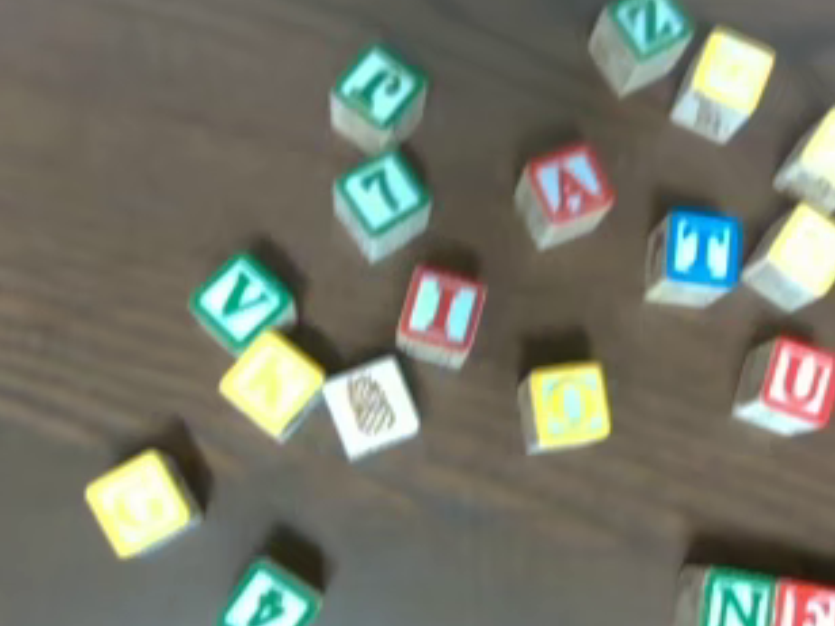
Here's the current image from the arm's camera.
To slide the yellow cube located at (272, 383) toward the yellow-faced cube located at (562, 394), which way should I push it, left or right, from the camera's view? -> right
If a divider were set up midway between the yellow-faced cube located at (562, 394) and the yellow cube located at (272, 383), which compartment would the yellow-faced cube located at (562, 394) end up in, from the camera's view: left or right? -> right
